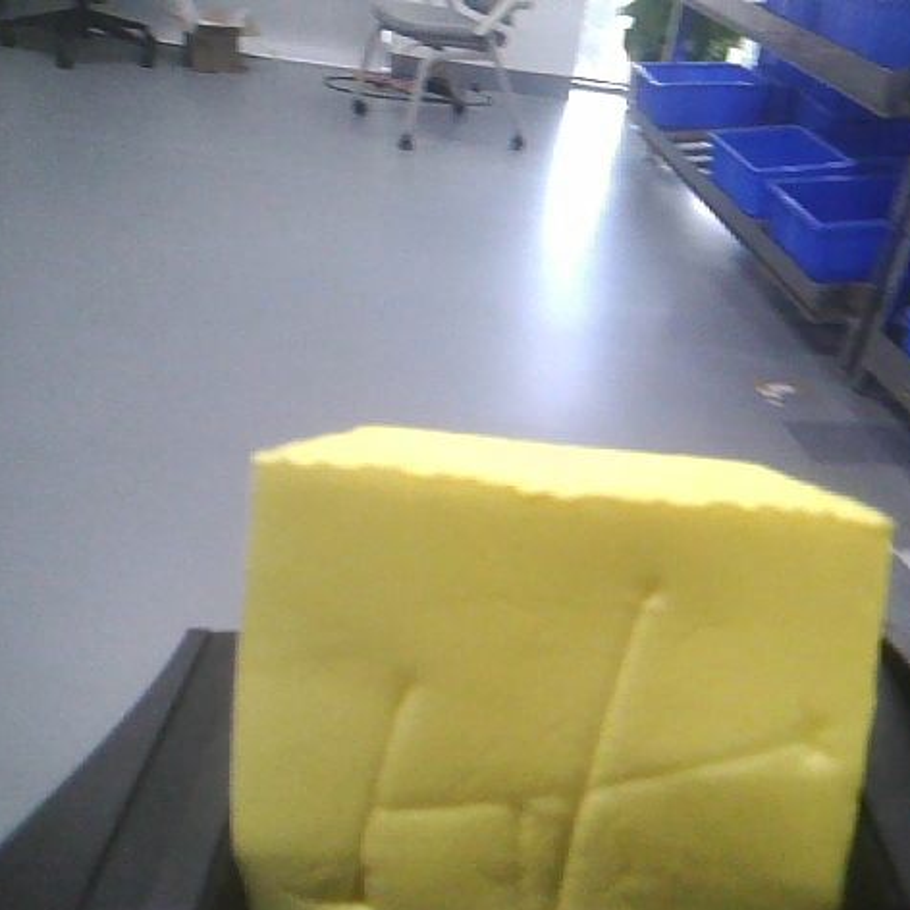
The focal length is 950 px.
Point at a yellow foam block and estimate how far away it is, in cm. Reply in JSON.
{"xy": [560, 654], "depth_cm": 7.8}
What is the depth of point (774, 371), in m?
2.54
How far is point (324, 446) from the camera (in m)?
0.08
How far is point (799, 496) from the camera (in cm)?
8.1
